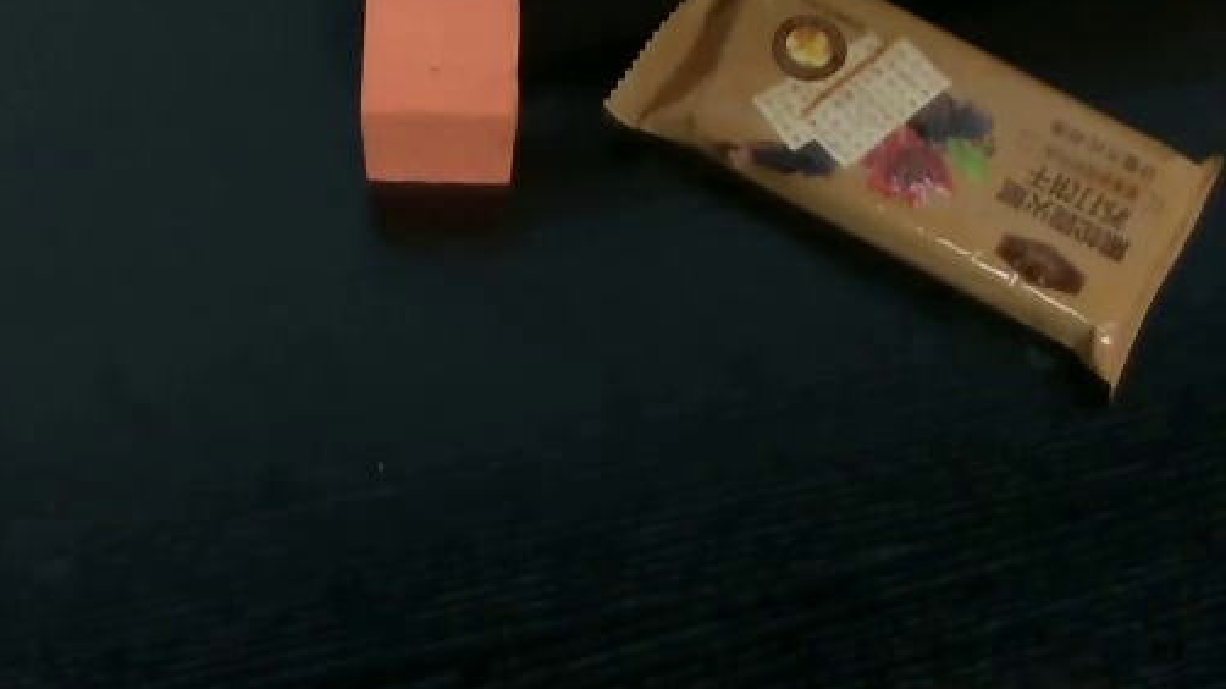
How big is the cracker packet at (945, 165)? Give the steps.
True span: about 13.0 cm
Endpoints: (662, 26), (1166, 274)
Span in the image = sqrt((1166 - 662)^2 + (274 - 26)^2) = 562 px
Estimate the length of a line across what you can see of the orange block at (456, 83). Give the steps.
True span: about 3.5 cm
Endpoints: (362, 83), (516, 83)
Span in the image = 516 - 362 = 154 px
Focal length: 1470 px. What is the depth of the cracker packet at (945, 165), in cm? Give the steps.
Depth = focal length * true span / span in the image = 1470 * 13.0 / 562 = 34.0 cm
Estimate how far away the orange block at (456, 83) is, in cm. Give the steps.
Depth = focal length * true span / span in the image = 1470 * 3.5 / 154 = 33.4 cm
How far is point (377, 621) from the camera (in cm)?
33.0
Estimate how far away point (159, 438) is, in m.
0.344
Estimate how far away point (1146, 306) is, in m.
0.343
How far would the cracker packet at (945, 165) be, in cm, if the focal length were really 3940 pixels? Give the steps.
Depth = focal length * true span / span in the image = 3940 * 13.0 / 562 = 91.1 cm
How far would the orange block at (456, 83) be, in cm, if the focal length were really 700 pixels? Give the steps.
Depth = focal length * true span / span in the image = 700 * 3.5 / 154 = 15.9 cm
